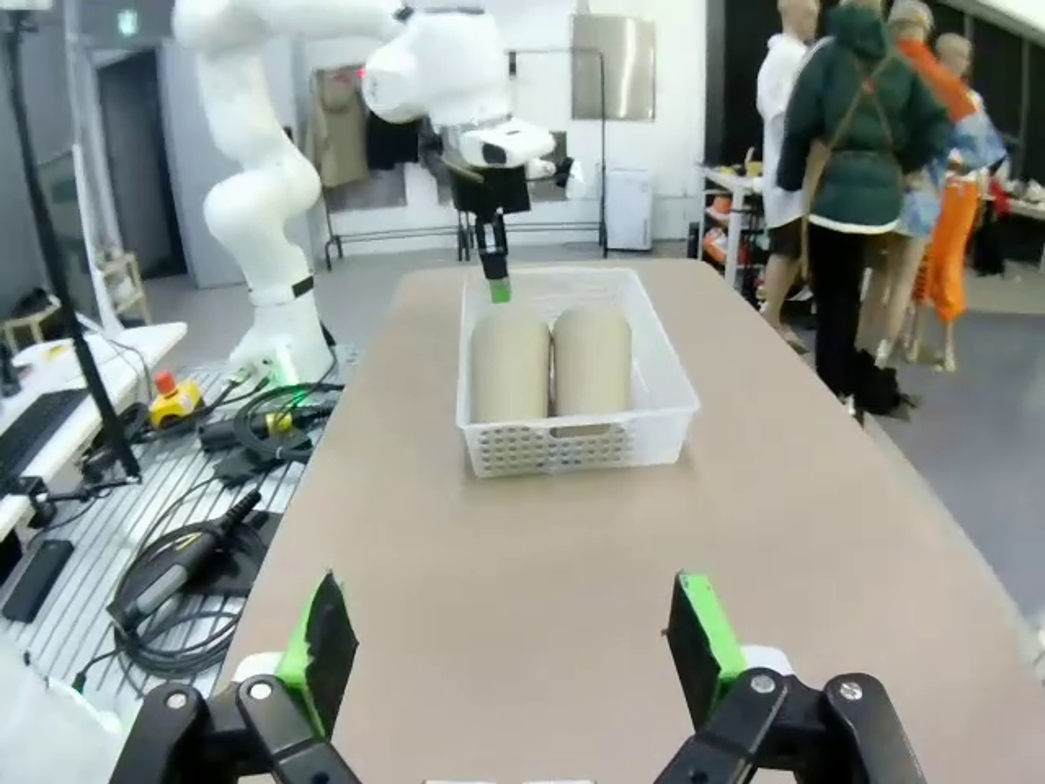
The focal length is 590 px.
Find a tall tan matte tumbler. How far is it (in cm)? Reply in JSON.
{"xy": [510, 338], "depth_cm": 57.3}
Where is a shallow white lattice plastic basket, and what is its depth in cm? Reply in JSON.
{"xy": [647, 433], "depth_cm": 51.3}
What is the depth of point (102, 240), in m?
2.730
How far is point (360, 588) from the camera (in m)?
0.427
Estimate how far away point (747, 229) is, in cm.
282.3
